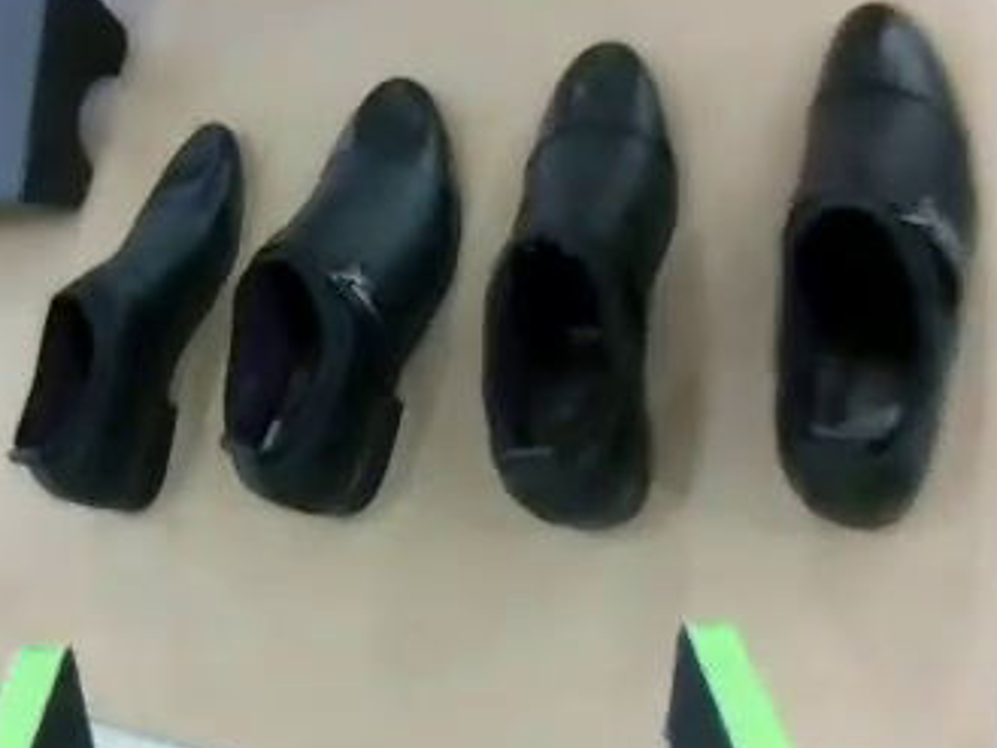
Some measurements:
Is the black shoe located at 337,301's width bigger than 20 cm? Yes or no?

no

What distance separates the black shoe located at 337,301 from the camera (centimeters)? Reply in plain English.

The camera is 57.0 cm from the black shoe located at 337,301.

